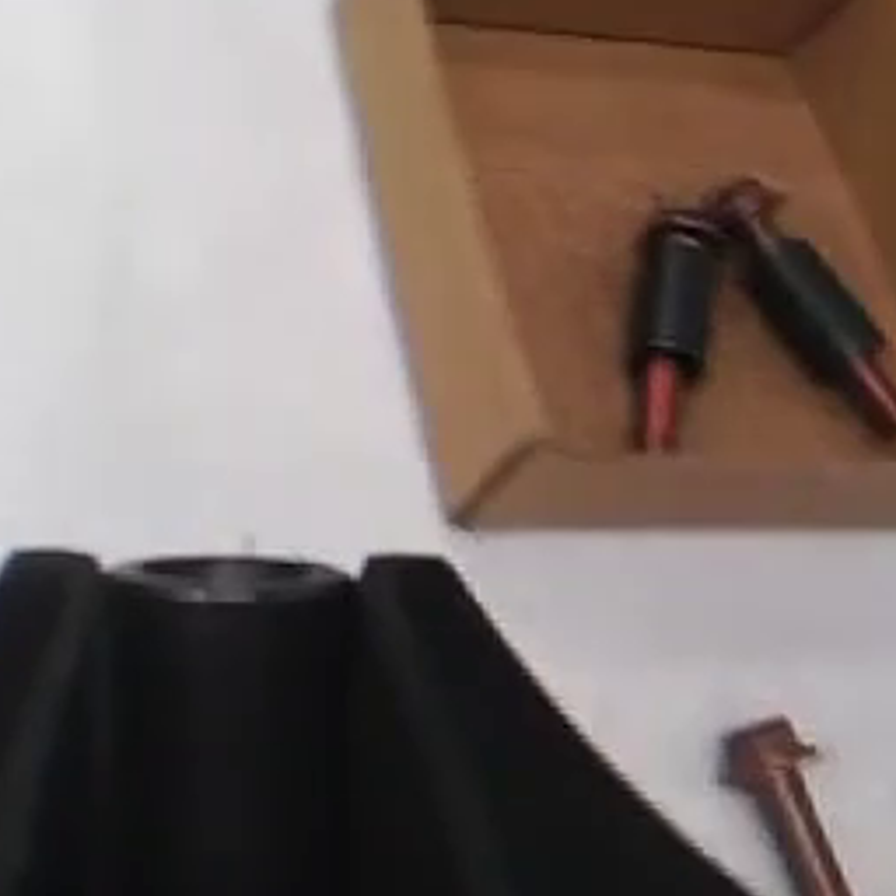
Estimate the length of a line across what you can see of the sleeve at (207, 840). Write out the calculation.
Real size ≈ 1.5 cm
Edge pixels: (104, 838), (349, 844)
Size in the image = √((349 − 104)² + (844 − 838)²) = 245 px
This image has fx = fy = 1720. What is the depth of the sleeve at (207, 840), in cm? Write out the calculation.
Distance = focal length × real size ÷ size in the image = 1720 × 1.5 ÷ 245 = 10.5 cm
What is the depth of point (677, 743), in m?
0.352
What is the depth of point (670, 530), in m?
0.382
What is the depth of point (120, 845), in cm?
10.8
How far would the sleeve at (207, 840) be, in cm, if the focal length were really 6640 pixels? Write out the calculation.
Distance = focal length × real size ÷ size in the image = 6640 × 1.5 ÷ 245 = 40.7 cm
